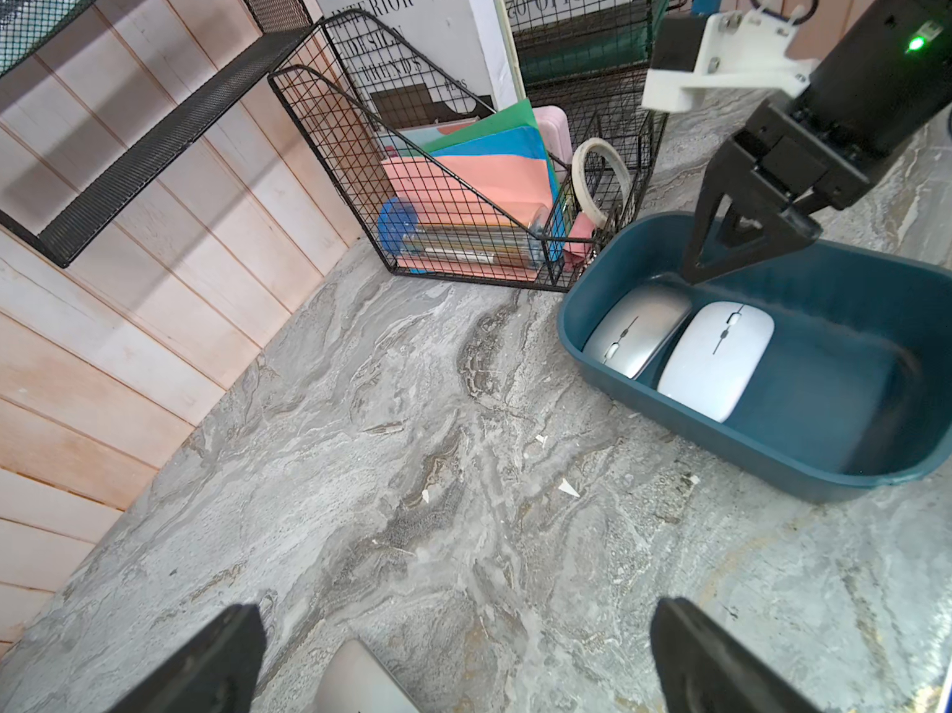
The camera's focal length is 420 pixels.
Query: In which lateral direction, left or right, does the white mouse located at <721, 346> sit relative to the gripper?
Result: Aligning the TCP with the white mouse located at <721, 346> requires a shift to the right.
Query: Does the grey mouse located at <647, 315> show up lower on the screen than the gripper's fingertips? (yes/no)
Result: No.
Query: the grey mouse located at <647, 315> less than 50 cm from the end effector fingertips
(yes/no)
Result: Yes.
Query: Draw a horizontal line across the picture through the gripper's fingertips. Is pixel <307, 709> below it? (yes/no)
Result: Yes.
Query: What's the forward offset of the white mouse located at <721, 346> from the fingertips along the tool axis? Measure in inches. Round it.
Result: Measured along the approach axis, the fingertips are short of the white mouse located at <721, 346> by 9 in.
